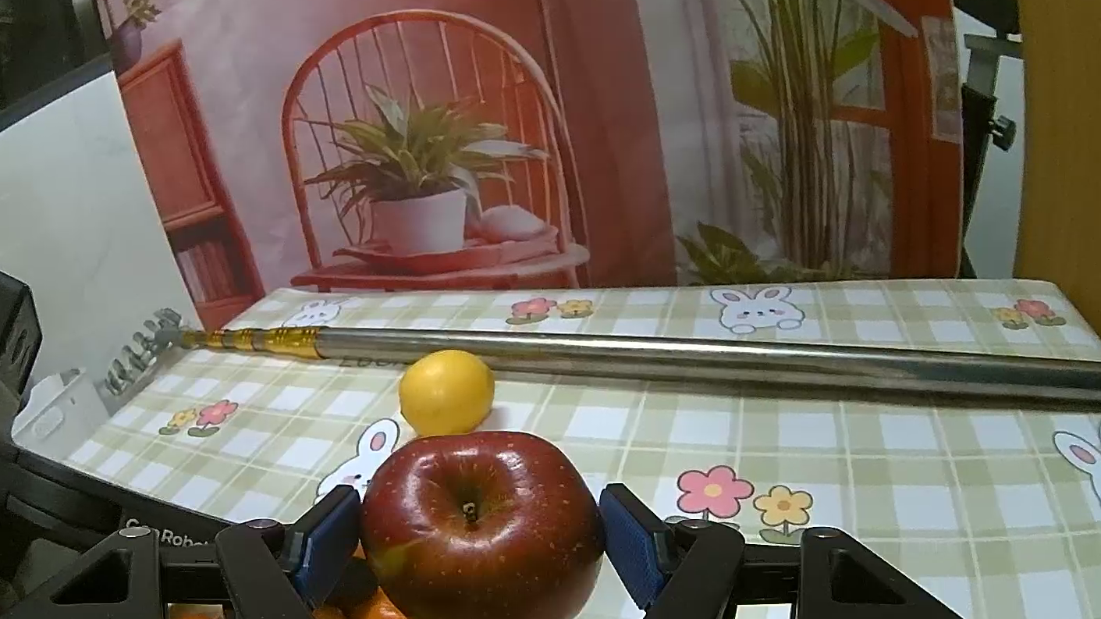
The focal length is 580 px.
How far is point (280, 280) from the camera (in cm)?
91.0
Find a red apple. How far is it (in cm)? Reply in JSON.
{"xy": [482, 536], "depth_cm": 11.6}
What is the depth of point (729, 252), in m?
0.67
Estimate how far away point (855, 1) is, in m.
0.45
